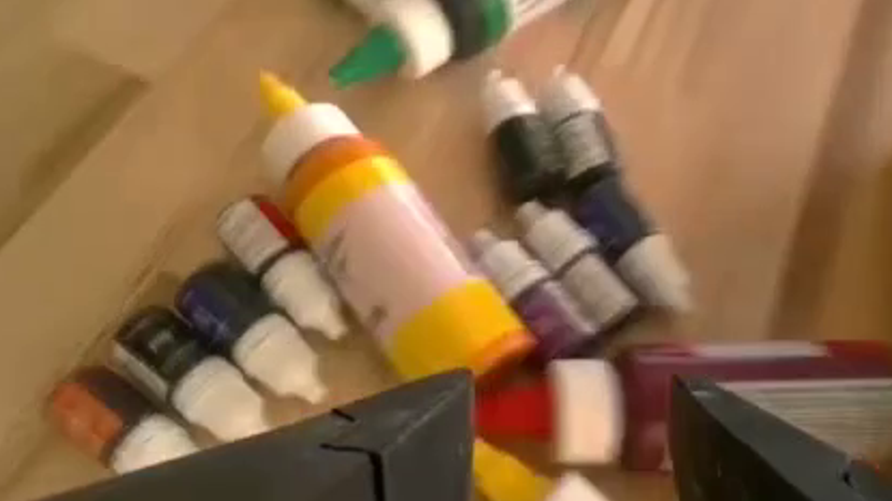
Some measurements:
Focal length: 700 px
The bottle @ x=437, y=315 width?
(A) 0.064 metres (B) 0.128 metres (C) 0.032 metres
(C)
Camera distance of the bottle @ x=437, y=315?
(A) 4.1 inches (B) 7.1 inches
(B)
